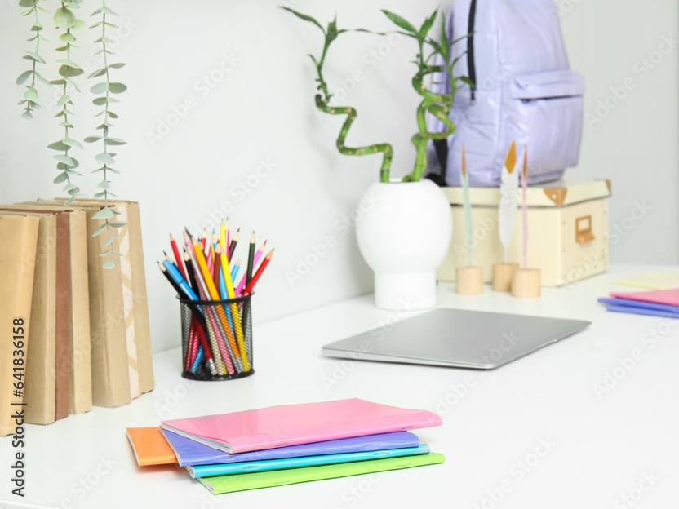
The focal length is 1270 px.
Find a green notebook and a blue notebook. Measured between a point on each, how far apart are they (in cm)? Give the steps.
Green notebook: at (312, 472), depth: about 106.3 cm
Blue notebook: at (295, 450), depth: about 107.1 cm
Difference across the image: about 2.3 cm
Depth difference = 107.1 - 106.3 = 0.8 cm
Straight-line distance = sqrt(difference across the image^2 + depth difference^2) = sqrt(2.3^2 + 0.8^2) = 2.4 cm
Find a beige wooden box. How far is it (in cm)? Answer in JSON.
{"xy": [549, 231], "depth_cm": 184.8}
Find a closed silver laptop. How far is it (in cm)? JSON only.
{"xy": [455, 338], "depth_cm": 147.1}
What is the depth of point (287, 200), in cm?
169.0
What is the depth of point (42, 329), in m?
1.17
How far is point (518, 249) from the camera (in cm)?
185.6
